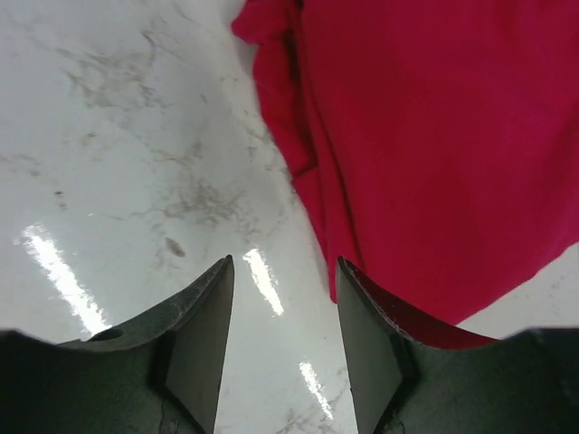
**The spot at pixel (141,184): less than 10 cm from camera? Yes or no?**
No.

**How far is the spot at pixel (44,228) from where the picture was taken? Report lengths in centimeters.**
~15.9 cm.

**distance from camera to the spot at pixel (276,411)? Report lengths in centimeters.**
~22.5 cm.

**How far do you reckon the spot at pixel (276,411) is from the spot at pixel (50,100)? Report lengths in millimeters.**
~212 mm.

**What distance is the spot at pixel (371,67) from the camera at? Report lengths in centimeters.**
~15.5 cm.

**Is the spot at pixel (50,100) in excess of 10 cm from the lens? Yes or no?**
Yes.

